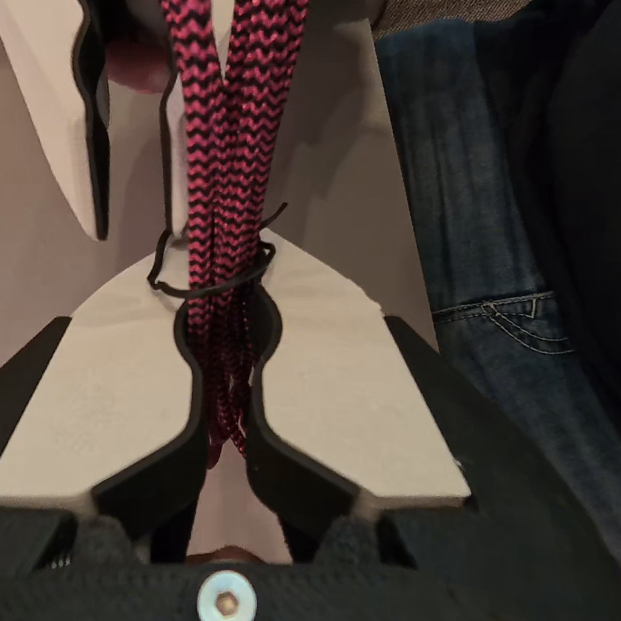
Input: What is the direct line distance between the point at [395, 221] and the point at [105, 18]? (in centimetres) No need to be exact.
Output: Estimated: 24 cm.
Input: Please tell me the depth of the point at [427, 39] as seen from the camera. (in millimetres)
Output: 400 mm from the camera.
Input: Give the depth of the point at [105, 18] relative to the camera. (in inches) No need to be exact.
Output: About 5 in.
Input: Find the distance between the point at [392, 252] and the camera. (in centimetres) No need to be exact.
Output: Approximately 35 cm.
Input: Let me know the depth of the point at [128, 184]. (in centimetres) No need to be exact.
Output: Maybe 28 cm.
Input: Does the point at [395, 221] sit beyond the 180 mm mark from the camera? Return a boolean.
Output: True
